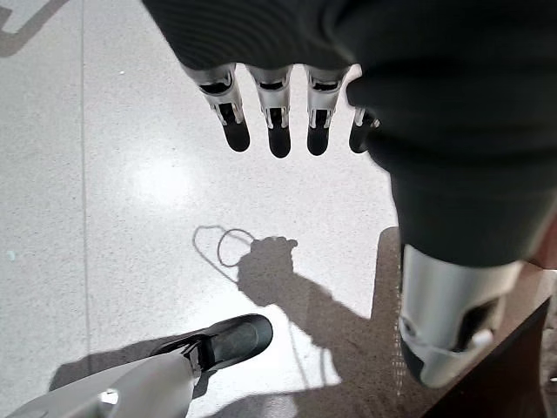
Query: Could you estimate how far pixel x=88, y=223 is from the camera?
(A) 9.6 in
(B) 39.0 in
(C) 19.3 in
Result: C
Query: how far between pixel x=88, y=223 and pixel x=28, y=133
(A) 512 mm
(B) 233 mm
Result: B
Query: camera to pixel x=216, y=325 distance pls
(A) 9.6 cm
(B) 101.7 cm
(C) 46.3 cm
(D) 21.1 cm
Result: C
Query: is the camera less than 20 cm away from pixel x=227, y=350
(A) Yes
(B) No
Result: B
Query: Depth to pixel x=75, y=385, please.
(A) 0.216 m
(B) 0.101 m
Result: A
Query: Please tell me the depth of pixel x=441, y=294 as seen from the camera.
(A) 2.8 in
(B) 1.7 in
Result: A
